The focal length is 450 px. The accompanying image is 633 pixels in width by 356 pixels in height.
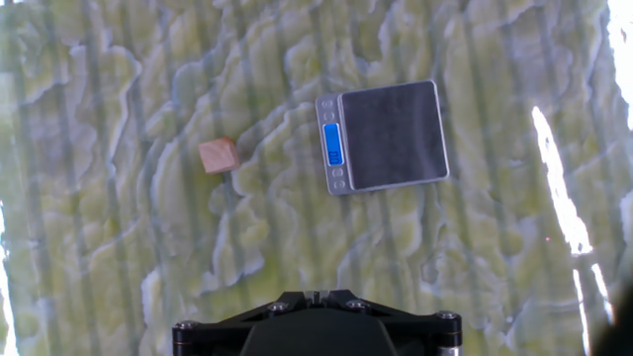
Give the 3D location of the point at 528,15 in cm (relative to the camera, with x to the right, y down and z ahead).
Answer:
(22.4, -18.3, 48.3)

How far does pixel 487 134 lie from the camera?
479 millimetres

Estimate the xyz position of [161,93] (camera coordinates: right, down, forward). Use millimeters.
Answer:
(-169, -97, 477)

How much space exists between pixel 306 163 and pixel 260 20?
0.16m

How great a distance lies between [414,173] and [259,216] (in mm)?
169

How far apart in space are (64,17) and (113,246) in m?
0.25

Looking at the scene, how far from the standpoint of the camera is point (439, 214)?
18.76 inches

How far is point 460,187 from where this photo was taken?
1.565ft

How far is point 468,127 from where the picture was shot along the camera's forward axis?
1.571 feet

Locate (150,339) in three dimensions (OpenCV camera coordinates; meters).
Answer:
(-0.178, 0.163, 0.470)

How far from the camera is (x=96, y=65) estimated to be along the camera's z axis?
0.48 meters

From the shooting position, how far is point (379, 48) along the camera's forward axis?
1.577 feet

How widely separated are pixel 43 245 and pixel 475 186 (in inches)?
18.16

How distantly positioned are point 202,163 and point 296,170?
0.10 meters

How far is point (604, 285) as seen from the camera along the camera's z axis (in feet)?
1.57

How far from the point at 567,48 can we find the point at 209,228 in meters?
0.43

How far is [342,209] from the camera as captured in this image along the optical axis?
476 mm

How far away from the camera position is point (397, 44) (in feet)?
1.58
